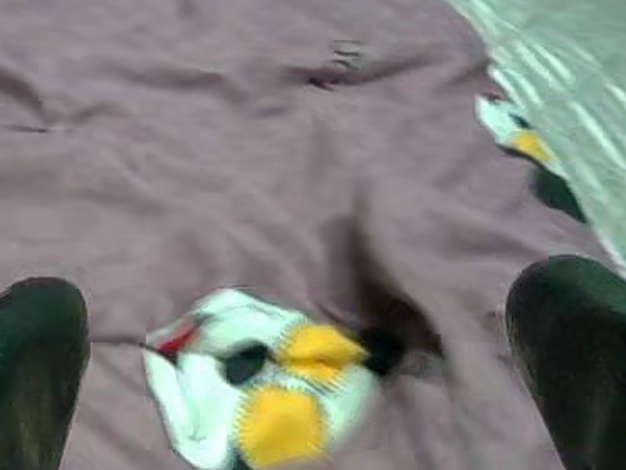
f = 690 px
Find out if point (64, 5) is farther than 21cm from the camera
=> yes
Find the distance between point (239, 212) and the camera.
=> ~34.4cm
Please tell me the depth of point (59, 51) as seen from the camera.
=> ~39.8cm
Order point (323, 410) and point (42, 161) by distance to the camera: which is closest?
=> point (323, 410)
